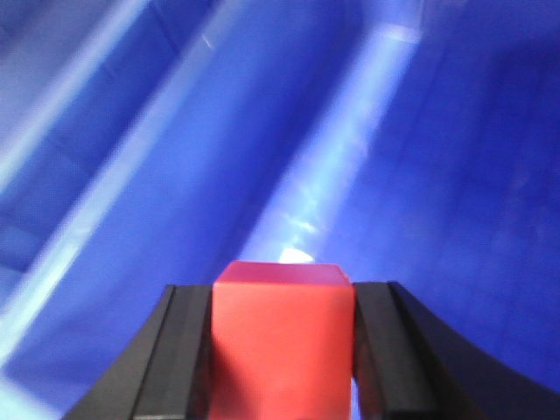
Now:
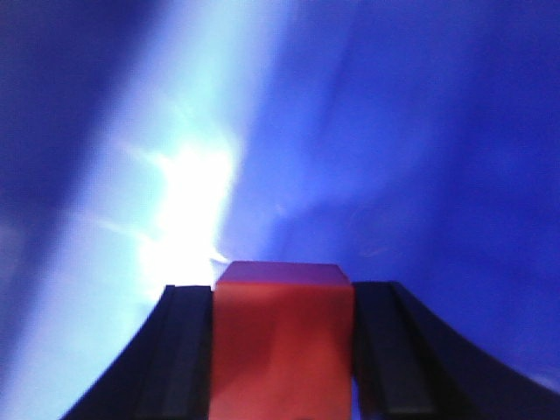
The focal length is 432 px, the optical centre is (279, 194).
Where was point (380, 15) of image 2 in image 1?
[412, 135]
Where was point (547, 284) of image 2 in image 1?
[498, 262]
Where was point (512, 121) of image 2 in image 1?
[478, 185]
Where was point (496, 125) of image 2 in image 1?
[470, 186]
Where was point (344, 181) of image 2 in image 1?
[392, 205]
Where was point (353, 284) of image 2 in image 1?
on the gripper
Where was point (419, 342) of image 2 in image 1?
on the gripper
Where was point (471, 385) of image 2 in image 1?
on the gripper
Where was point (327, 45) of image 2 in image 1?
[386, 146]
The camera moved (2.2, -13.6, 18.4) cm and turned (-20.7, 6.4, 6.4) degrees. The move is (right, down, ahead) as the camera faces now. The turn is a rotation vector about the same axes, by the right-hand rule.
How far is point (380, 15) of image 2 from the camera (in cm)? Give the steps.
In image 1: (412, 135)
Lens distortion: small
Without the rotation = (412, 135) rotated by (20.7, -6.4, -6.4) degrees = (357, -50)
Disparity in y = -50 - 15 = -65 px
Pixels from centre = -50 - 194 = -244 px
Depth = (focal length * move down - pixels from centre * move ahead) / disparity = (432 * (-13.6) - (-244) * 18.4) / (-65) = (-5875.2 - (-4489.6)) / (-65) = -1385.6 / (-65) = 21.3 cm
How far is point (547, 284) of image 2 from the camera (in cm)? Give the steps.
In image 1: (498, 262)
Lens distortion: small
Without the rotation = (498, 262) rotated by (20.7, -6.4, -6.4) degrees = (441, 83)
Disparity in y = 83 - 284 = -201 px
Pixels from centre = 83 - 194 = -111 px
Depth = (focal length * move down - pixels from centre * move ahead) / disparity = (432 * (-13.6) - (-111) * 18.4) / (-201) = (-5875.2 - (-2042.4)) / (-201) = -3832.8 / (-201) = 19.1 cm
